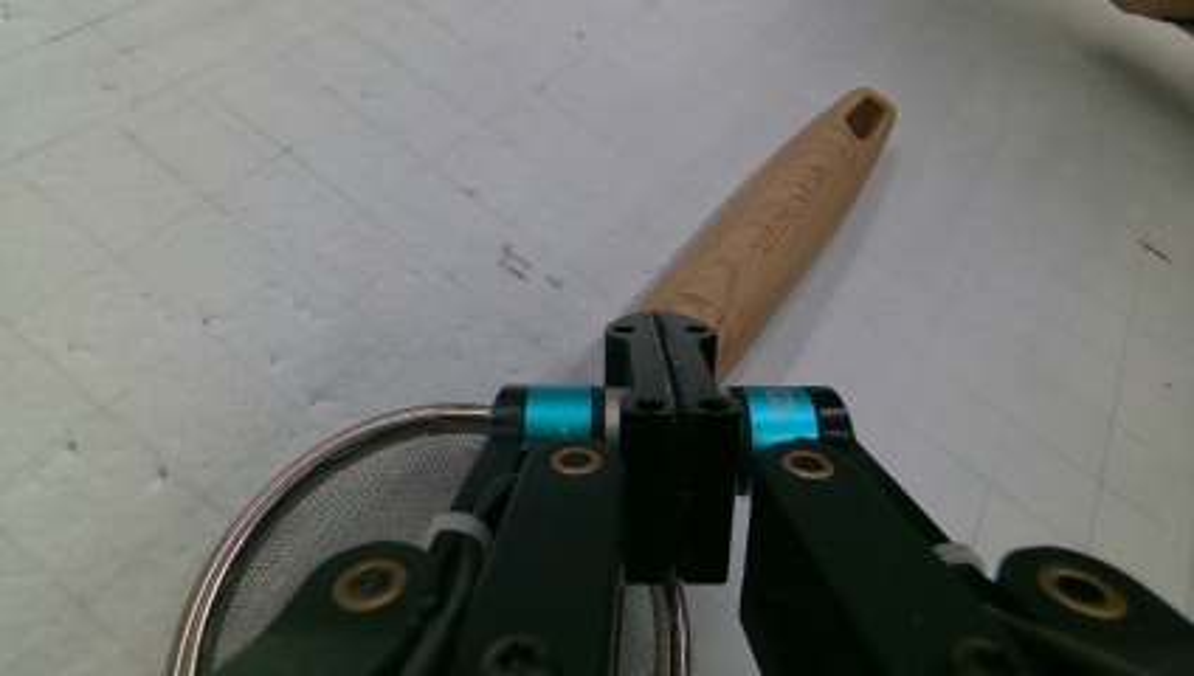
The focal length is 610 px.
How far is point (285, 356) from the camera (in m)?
0.113
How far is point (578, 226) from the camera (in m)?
0.143
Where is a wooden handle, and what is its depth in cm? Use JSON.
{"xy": [747, 257], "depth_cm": 12.4}
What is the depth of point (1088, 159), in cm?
20.6
